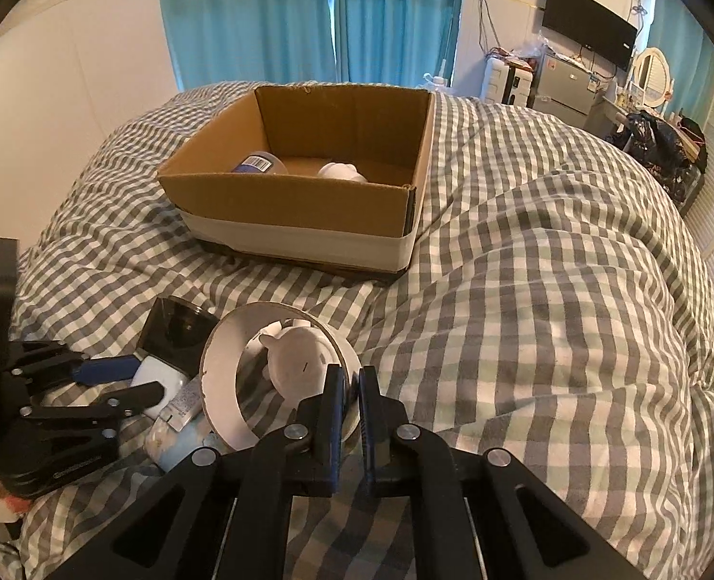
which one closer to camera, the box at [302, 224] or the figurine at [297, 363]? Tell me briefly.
Pretty sure it's the figurine.
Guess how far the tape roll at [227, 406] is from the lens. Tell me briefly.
Roughly 139 mm from the viewpoint.
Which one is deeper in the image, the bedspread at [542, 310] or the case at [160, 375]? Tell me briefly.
The case lies farther out.
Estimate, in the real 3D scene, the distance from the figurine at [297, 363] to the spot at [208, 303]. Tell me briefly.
Best guess: 146 mm.
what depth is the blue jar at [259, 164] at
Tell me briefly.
273 mm.
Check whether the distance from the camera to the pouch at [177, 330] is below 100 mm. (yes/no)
No.
